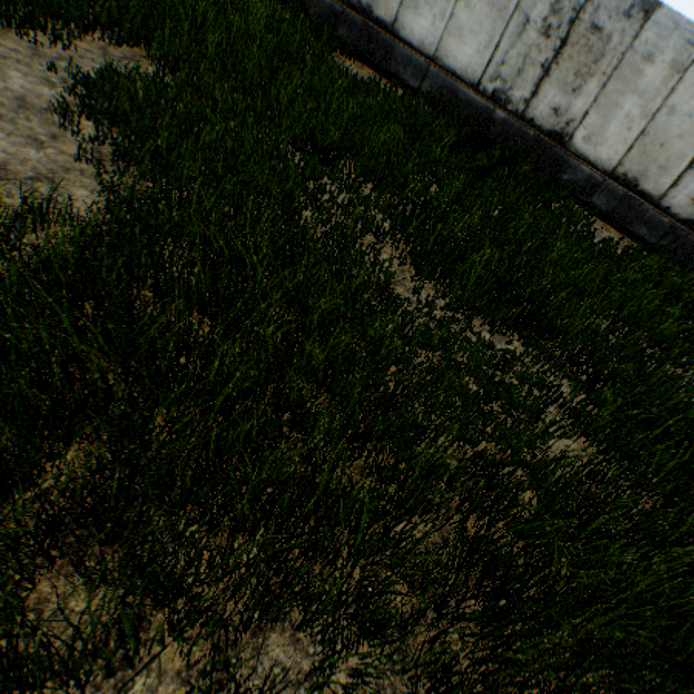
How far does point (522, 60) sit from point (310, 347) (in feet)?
34.0

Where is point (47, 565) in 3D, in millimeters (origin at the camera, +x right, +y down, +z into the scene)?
(-1557, 1158, 2678)

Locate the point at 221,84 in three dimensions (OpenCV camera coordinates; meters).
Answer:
(-1.74, -3.72, 7.68)

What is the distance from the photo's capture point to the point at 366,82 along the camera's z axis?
10796mm

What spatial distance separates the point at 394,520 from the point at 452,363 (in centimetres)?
232

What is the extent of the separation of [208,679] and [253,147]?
606 centimetres

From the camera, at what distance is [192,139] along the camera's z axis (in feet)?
19.9

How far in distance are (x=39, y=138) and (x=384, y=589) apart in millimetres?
5451

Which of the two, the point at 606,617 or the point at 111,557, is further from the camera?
the point at 606,617

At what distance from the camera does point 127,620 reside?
7.23 ft

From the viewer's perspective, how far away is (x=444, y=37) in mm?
11665

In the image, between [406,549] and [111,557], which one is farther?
[406,549]

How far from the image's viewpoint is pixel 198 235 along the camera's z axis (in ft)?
15.5

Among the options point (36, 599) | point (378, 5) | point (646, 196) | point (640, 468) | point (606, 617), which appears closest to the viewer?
point (36, 599)

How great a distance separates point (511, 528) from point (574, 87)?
1076 cm

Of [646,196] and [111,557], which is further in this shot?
[646,196]

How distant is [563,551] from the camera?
11.2 ft

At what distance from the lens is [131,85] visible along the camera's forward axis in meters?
6.52

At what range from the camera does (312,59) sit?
1026 cm

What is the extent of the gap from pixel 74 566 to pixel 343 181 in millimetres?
5749

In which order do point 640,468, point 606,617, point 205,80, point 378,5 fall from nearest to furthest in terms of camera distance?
point 606,617 < point 640,468 < point 205,80 < point 378,5

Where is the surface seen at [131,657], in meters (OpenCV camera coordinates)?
(-1.02, 1.50, 2.36)

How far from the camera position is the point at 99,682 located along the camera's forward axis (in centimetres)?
237
